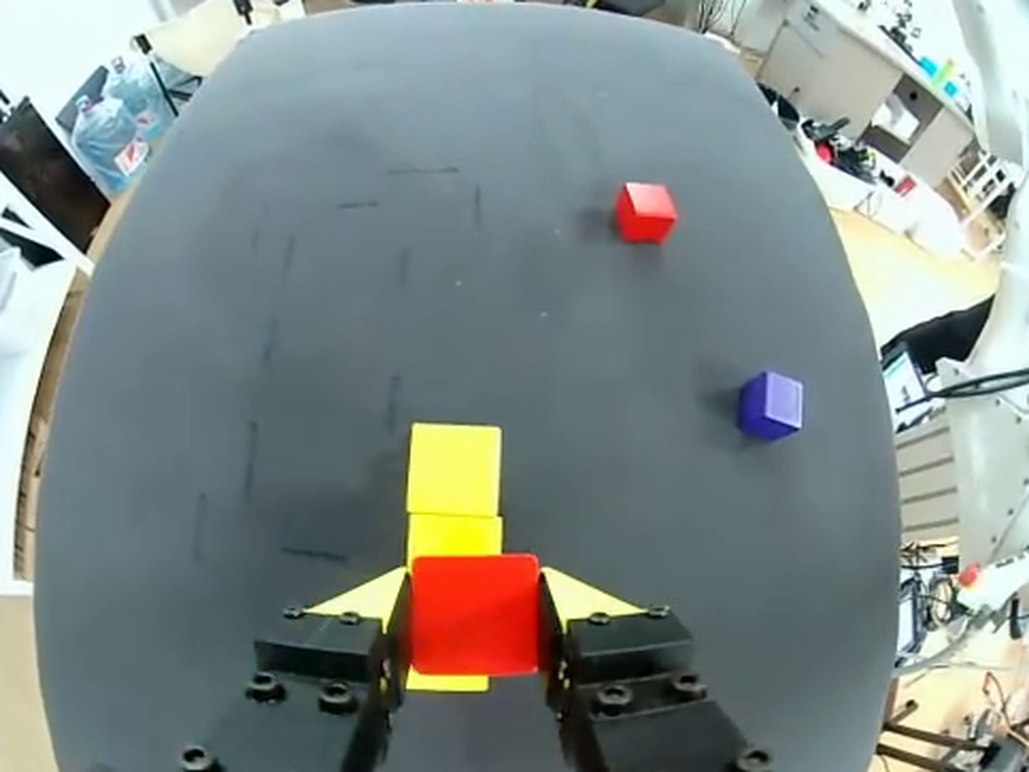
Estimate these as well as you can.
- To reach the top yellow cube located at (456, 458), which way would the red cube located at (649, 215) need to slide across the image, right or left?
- Left.
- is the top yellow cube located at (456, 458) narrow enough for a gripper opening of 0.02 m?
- Nope.
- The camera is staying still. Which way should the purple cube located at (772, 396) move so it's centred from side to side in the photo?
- Left.
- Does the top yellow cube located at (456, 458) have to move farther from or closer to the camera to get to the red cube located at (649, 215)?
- Farther.
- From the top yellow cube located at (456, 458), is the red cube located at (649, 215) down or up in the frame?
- Up.
